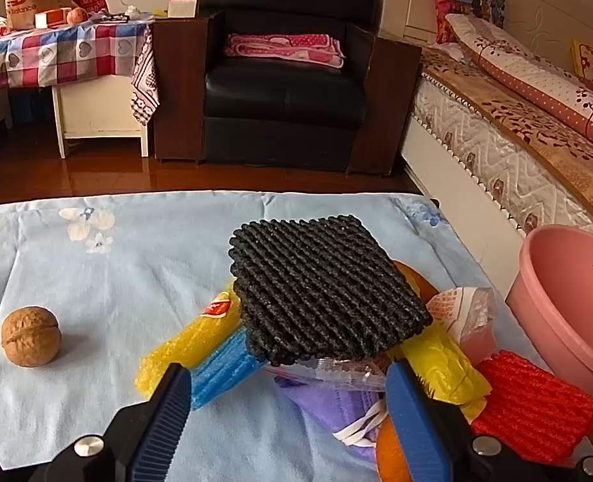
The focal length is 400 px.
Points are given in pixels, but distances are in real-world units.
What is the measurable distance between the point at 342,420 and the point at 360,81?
1361 mm

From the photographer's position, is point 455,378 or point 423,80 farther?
point 423,80

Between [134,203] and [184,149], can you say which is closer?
[134,203]

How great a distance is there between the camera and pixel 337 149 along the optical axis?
1.440m

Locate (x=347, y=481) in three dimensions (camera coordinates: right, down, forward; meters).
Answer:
(0.027, 0.123, 0.176)

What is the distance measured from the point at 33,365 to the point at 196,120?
1.251m

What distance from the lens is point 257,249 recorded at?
0.659ft

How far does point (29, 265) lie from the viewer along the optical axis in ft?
0.849

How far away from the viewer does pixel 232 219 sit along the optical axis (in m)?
0.329

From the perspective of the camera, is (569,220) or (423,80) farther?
(423,80)

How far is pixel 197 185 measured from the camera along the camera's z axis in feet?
4.364

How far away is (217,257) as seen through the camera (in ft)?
0.980

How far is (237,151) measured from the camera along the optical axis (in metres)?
1.403

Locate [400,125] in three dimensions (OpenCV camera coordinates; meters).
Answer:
(0.386, -0.432, 1.406)

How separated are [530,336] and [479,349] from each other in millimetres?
111

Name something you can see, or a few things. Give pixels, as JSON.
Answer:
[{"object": "black foam-mesh sleeve", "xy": [326, 293]}]

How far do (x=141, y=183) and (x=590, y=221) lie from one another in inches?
51.95

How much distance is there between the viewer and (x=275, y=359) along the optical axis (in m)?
0.152
